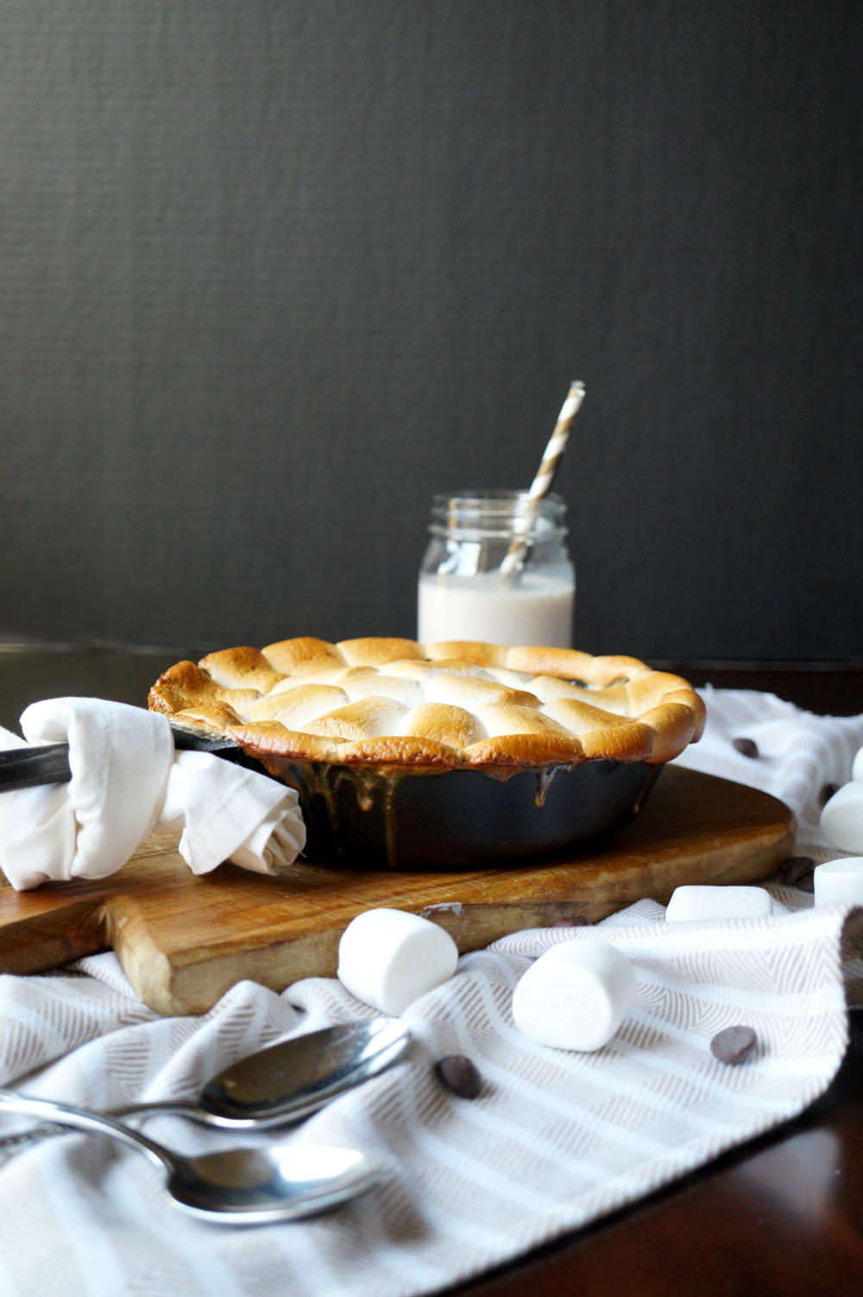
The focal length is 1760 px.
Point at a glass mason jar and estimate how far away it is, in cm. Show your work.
Position in the image: (497, 571)
Edges: (466, 492), (525, 644)
Span in pixels = sqrt((525 - 466)^2 + (644 - 492)^2) = 163 px
Physical span ≈ 8.3 cm
Distance = focal length * physical span / span in pixels = 1760 * 8.3 / 163 = 89.6 cm
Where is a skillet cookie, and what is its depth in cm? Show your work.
Position in the image: (434, 703)
Edges: (149, 695), (702, 714)
Span in pixels = sqrt((702 - 149)^2 + (714 - 695)^2) = 553 px
Physical span ≈ 20.7 cm
Distance = focal length * physical span / span in pixels = 1760 * 20.7 / 553 = 65.9 cm
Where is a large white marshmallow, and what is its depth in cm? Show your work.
Position in the image: (575, 995)
Edges: (517, 1026), (631, 965)
Span in pixels = sqrt((631 - 517)^2 + (1026 - 965)^2) = 129 px
Physical span ≈ 4.0 cm
Distance = focal length * physical span / span in pixels = 1760 * 4.0 / 129 = 54.6 cm
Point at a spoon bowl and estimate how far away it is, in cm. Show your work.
Position in the image: (270, 1181)
Edges: (166, 1190), (376, 1174)
Span in pixels = sqrt((376 - 166)^2 + (1190 - 1174)^2) = 211 px
Physical span ≈ 5.8 cm
Distance = focal length * physical span / span in pixels = 1760 * 5.8 / 211 = 48.4 cm
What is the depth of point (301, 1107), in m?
0.516
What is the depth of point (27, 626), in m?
1.217
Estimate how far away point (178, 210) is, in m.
1.177
